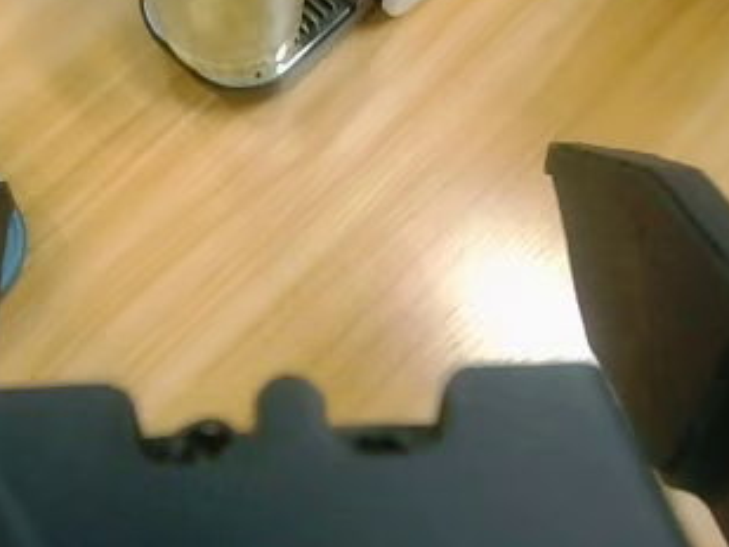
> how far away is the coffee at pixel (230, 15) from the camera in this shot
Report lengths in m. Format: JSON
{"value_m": 0.257}
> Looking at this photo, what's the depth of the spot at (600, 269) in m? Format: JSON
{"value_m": 0.110}
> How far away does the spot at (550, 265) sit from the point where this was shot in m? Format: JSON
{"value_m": 0.334}
